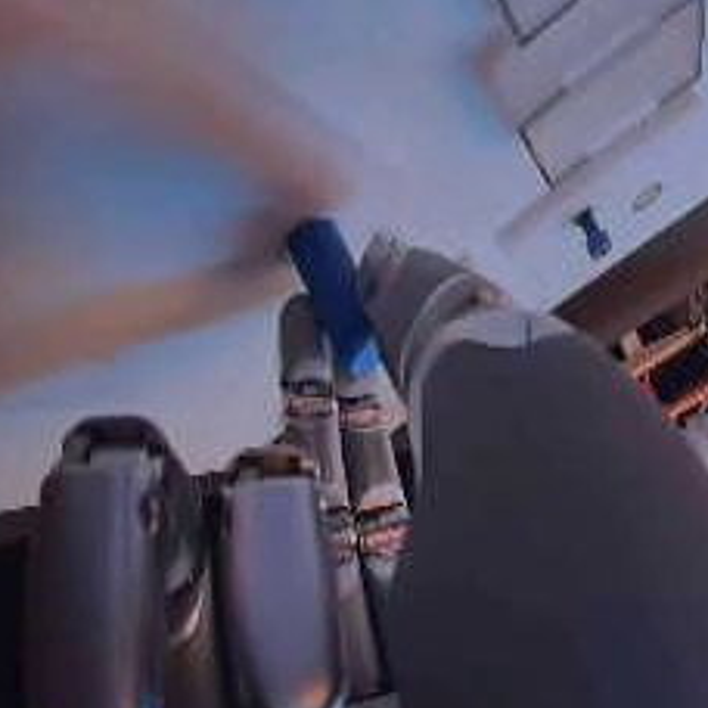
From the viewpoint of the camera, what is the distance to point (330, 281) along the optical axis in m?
0.126

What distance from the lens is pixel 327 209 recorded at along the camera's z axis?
13.9 cm

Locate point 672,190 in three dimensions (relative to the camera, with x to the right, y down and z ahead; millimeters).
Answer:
(196, -94, 212)

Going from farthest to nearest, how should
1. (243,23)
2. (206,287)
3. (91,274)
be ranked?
1. (206,287)
2. (91,274)
3. (243,23)

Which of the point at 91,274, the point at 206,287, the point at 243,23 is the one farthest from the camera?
the point at 206,287

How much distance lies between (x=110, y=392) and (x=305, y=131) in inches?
4.36

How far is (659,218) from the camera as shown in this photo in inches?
9.51

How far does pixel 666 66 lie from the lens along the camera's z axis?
0.103 m

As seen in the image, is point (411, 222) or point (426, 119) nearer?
point (426, 119)

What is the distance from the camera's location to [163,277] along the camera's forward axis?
0.421ft

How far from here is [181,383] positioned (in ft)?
0.586

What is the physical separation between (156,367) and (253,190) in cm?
7.6

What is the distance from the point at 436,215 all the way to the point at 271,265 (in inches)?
2.58

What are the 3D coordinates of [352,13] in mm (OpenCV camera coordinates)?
(-3, -63, 89)

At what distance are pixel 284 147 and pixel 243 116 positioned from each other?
0.015m

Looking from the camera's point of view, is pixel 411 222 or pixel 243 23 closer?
pixel 243 23

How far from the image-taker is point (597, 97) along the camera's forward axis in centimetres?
11.5

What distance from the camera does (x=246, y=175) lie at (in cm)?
11.4

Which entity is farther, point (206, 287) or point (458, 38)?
point (206, 287)

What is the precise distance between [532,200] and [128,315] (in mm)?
169

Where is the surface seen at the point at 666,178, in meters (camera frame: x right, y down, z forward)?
(0.175, -0.091, 0.194)

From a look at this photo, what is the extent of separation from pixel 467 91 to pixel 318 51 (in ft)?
0.162

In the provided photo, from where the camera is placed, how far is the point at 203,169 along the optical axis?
0.106 meters
